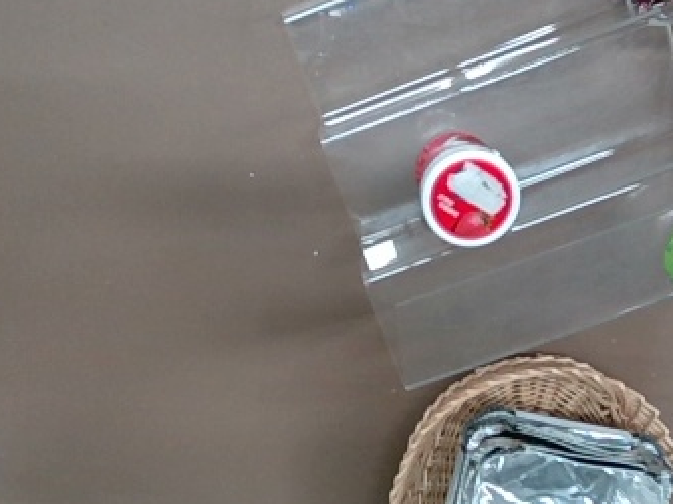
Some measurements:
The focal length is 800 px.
Operator: What is the distance between the camera and the spot at (395, 327), in cm? Roughly is fine. Answer in JSON.
Robot: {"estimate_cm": 54}
Operator: I'm wondering how far the spot at (651, 202) is from the spot at (387, 253). Measure in cm. Roughly is fine. Answer in JSON.
Robot: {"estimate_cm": 19}
Operator: Distance from camera: which is greater, the spot at (667, 257) or the spot at (387, 253)? Answer in JSON.
Robot: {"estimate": "spot at (387, 253)"}
